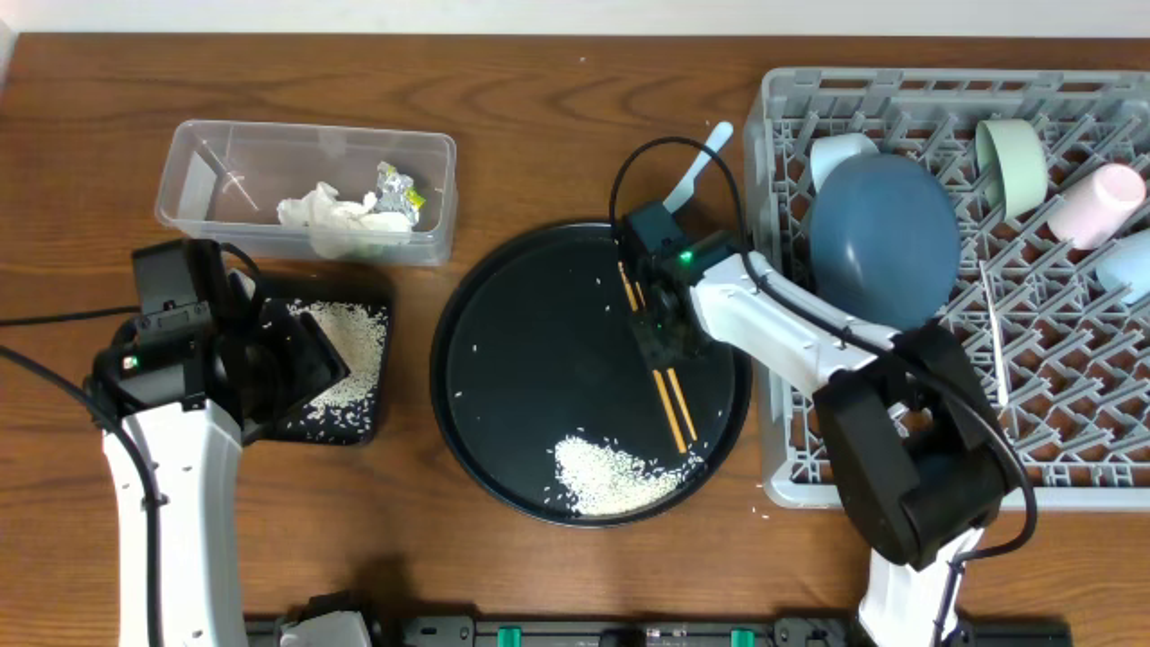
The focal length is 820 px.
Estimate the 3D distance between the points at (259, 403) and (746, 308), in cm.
37.0
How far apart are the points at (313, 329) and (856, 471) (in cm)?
44.9
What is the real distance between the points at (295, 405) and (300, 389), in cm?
1.6
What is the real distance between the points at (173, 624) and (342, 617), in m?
0.28
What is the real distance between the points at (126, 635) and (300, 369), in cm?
28.4
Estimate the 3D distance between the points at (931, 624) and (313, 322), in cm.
54.8
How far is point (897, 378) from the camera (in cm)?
51.7
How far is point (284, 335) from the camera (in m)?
0.67
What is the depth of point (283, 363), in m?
0.65
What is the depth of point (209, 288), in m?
0.58
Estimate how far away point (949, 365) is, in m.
0.49
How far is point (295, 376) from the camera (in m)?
0.67
